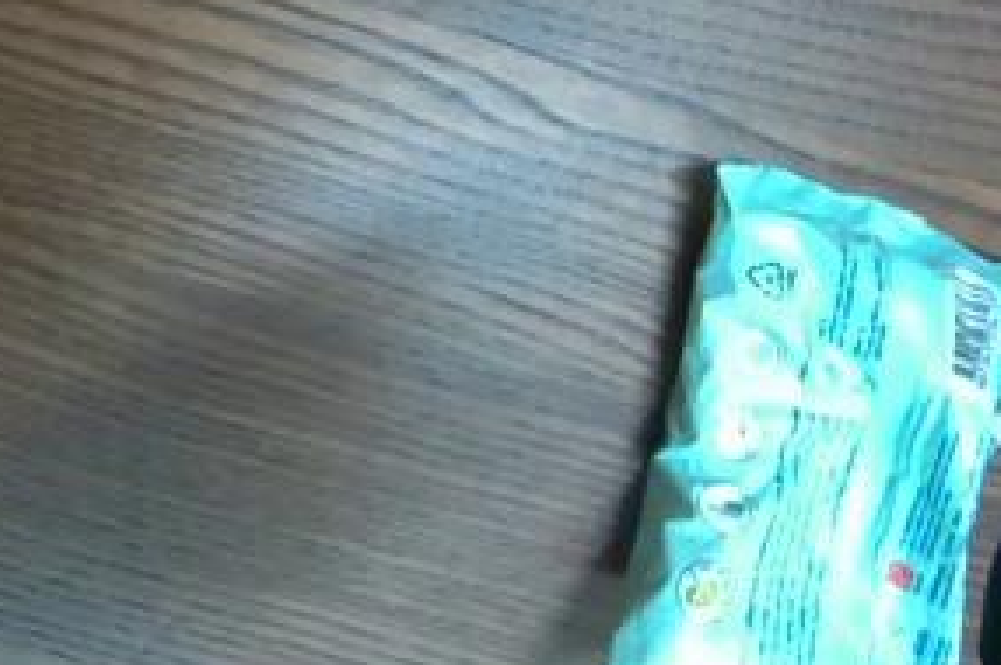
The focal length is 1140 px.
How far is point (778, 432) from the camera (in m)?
0.250
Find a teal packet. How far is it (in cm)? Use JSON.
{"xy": [862, 334], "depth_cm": 25.0}
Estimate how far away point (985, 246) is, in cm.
27.9
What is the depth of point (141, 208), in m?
0.260
